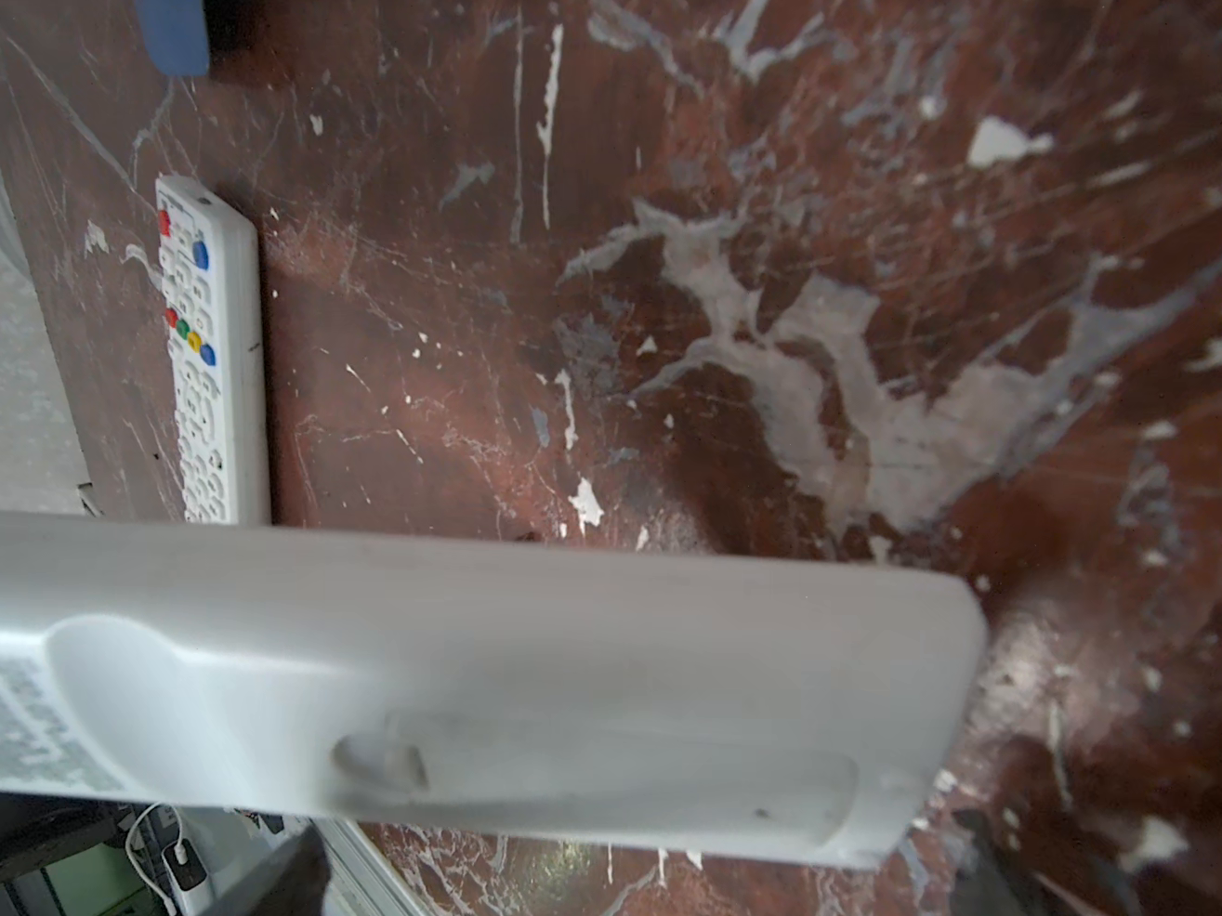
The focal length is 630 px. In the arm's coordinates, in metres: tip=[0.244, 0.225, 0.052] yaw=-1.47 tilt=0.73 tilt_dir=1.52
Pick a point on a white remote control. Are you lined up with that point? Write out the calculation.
White remote control: at (209, 238)
Going straight down, the gripper lands at: (767, 718)
Gap right in the picture ≈ -0.198 m
Gap up in the picture ≈ 0.084 m
Picture right, in the arm's axes = (cos(yaw), sin(yaw)) = (cos(-1.47), sin(-1.47)) = (0.101, -0.995)
Picture up, in the arm's axes = (-sin(yaw), cos(yaw)) = (0.995, 0.101)
Move = gap right · picture right + gap up · picture up = -0.198 · (0.101, -0.995) + 0.084 · (0.995, 0.101) = (0.064, 0.205) m
Target = tip + move = (0.244, 0.225) + (0.064, 0.205) = (0.308, 0.430) m
Length of the move = √(0.064² + 0.205²) = 0.215 m
Lined up (within 0.02 m)? 0.215 ≥ 0.02, so no
